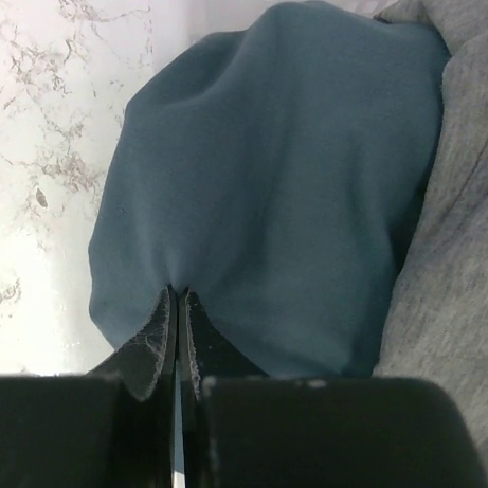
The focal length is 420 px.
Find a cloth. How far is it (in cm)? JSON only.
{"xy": [269, 170], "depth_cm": 15.1}
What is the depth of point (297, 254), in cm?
14.9
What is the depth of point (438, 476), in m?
0.029
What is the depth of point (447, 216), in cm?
13.9
